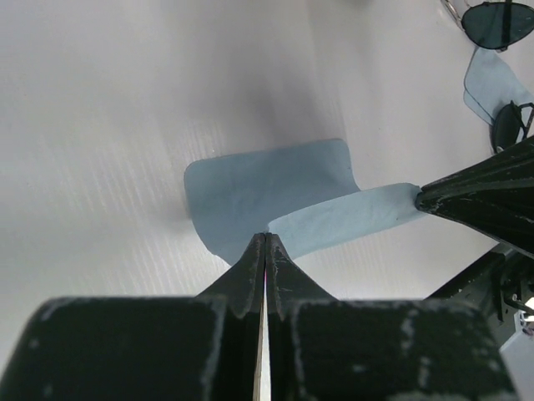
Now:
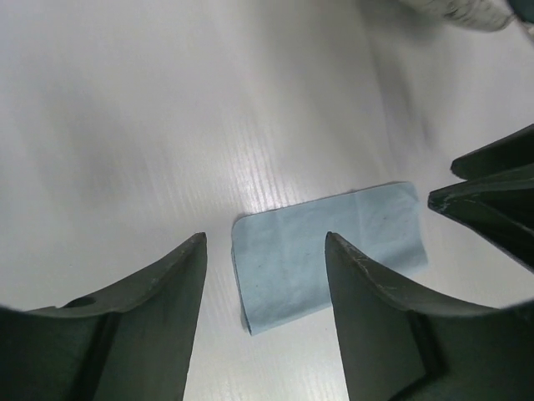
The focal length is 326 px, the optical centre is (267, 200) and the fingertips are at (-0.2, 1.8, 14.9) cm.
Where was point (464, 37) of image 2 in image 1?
[396, 4]
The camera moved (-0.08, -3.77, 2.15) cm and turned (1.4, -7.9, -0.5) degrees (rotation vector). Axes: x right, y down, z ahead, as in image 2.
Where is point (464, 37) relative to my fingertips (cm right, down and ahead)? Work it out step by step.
Match in image 1: (396, 4)
Lens distortion: small
With the camera's turn undone = (396, 4) rotated by (-1.4, 7.9, 0.5) degrees = (451, 3)
Disparity in y = 3 - 37 = -34 px
Pixels from centre = 3 - 200 = -197 px
Depth = (focal length × move down - pixels from centre × move ahead) / disparity = (326 × (-3.77) - (-197) × 2.15) / (-34) = (-1229.02 - (-423.55)) / (-34) = -805.47 / (-34) = 23.7 cm
Right of the camera ≈ 14.5 cm
Down from the camera ≈ -12.0 cm
Offset = (right, down, depth) - fingertips = (14.5, -12.0, 23.7) - (-0.2, 1.8, 14.9) = (14.7, -13.8, 8.8) cm
Between the fingers? no
